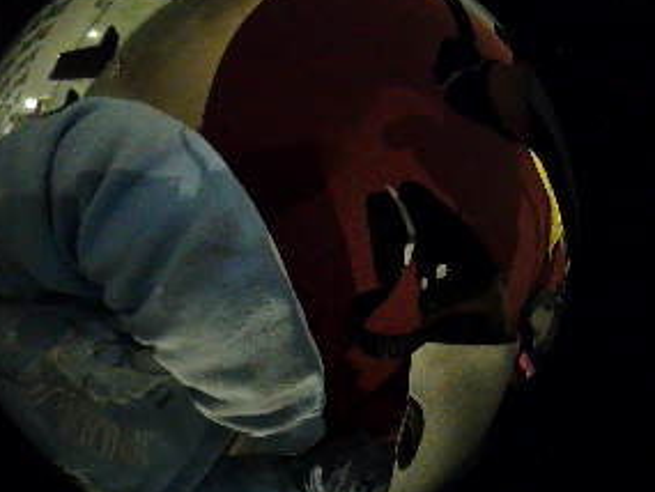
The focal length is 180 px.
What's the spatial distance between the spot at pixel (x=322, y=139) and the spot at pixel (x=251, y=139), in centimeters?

~5.2cm

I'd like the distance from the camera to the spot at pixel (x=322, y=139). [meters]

~0.108m

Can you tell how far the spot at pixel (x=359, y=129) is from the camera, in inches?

~4.2in

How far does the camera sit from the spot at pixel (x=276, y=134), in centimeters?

~10.7cm

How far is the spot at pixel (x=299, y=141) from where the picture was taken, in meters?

~0.108m

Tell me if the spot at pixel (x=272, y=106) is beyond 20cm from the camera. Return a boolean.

False

